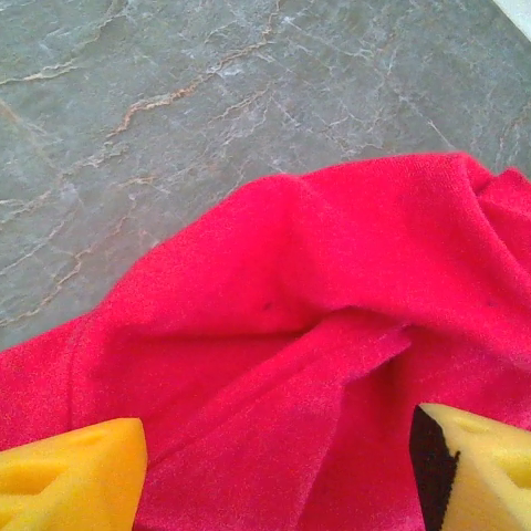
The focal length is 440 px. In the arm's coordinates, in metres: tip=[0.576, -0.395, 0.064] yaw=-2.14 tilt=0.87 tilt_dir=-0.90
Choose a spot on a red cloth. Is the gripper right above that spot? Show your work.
Red cloth: pixel (274, 342)
Where the gripper would land: (247, 428)
Gap right in the image ≈ 0.010 m
Gap up in the image ≈ 0.024 m
Image right, in the arm's axes = (cos(yaw), sin(yaw)) = (cos(-2.14), sin(-2.14)) = (-0.539, -0.842)
Image up, in the arm's axes = (-sin(yaw), cos(yaw)) = (0.842, -0.539)
Move = gap right × image right + gap up × image up = 0.010 × (-0.539, -0.842) + 0.024 × (0.842, -0.539) = (0.015, -0.021) m
New position = tip + move = (0.576, -0.395) + (0.015, -0.021) = (0.591, -0.416) m
Distance to move = √(0.015² + (-0.021)²) = 0.026 m
Lined up (within 0.02 m)? 0.026 ≥ 0.02, so no
